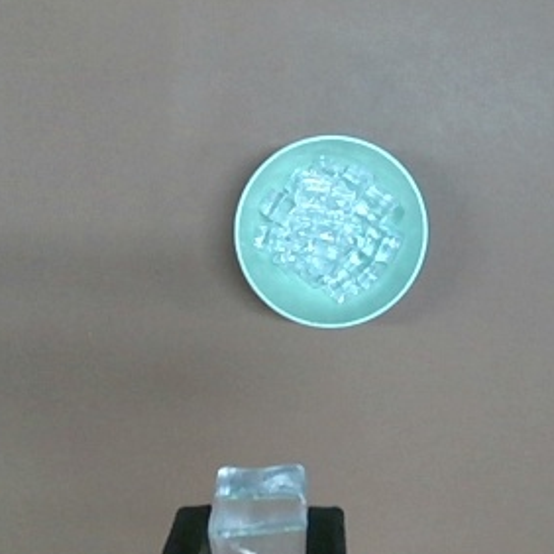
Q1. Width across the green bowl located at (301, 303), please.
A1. Approximately 13.6 cm

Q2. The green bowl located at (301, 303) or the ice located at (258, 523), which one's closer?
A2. The ice

